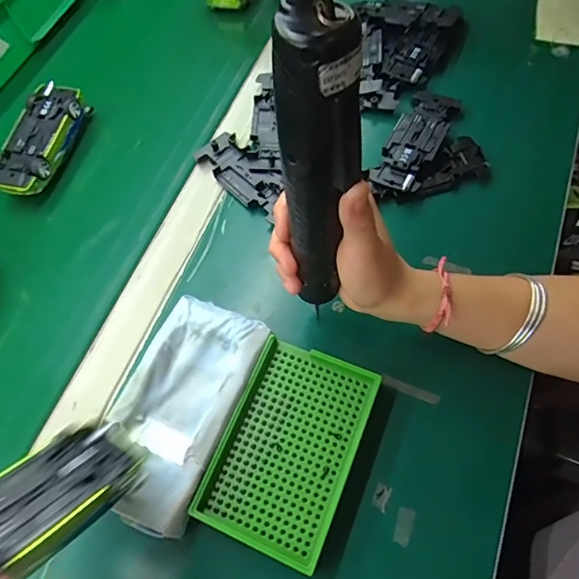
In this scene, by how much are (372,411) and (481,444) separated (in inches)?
3.17

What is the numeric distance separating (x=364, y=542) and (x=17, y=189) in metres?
0.434

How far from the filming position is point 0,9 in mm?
523

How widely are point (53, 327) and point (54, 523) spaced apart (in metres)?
0.223

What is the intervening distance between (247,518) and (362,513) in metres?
0.080

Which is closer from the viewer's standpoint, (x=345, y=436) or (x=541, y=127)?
(x=345, y=436)

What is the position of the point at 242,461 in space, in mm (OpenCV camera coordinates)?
(-34, 123, 339)

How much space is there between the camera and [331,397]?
13.87 inches

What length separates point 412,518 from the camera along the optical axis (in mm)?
324

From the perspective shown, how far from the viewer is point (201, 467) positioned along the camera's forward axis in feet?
1.062

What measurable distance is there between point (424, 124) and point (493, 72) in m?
0.115

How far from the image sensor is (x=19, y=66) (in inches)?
22.37

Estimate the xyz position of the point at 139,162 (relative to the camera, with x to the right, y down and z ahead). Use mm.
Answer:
(-159, -135, 501)

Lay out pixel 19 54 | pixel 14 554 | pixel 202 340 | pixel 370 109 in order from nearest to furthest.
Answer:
pixel 14 554, pixel 202 340, pixel 370 109, pixel 19 54

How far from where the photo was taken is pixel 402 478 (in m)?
0.336

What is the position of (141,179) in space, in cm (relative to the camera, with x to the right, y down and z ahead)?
(-15.2, -11.3, 48.5)

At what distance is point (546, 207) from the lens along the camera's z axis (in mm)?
627

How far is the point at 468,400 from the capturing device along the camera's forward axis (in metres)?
0.353

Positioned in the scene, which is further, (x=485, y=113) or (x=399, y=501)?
(x=485, y=113)

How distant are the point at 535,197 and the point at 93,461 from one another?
23.47 inches

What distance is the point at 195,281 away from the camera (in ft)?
1.374

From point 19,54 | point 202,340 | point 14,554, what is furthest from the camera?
point 19,54
